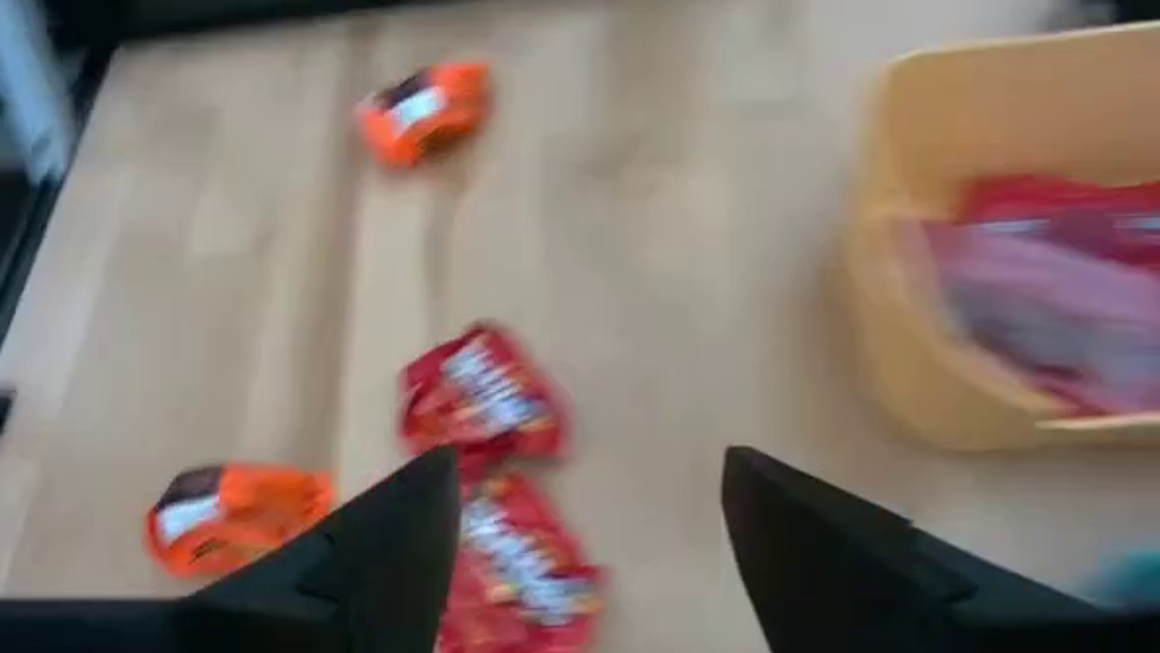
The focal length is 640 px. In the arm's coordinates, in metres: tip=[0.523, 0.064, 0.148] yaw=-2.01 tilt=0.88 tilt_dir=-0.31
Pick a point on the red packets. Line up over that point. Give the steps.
Red packets: at (477, 401)
Spot straight below the gripper: (624, 600)
Gap right in the picture: about -0.053 m
Gap up in the picture: about 0.072 m
Picture right, in the arm's axes = (cos(yaw), sin(yaw)) = (cos(-2.01), sin(-2.01)) = (-0.425, -0.905)
Picture up, in the arm's axes = (-sin(yaw), cos(yaw)) = (0.905, -0.425)
Move = gap right * picture right + gap up * picture up = -0.053 * (-0.425, -0.905) + 0.072 * (0.905, -0.425) = (0.088, 0.017) m
Target = tip + move = (0.523, 0.064) + (0.088, 0.017) = (0.611, 0.081) m
Distance to move = sqrt(0.088^2 + 0.017^2) = 0.090 m
Lined up to begin with (within 0.02 m)? 0.090 >= 0.02, so no
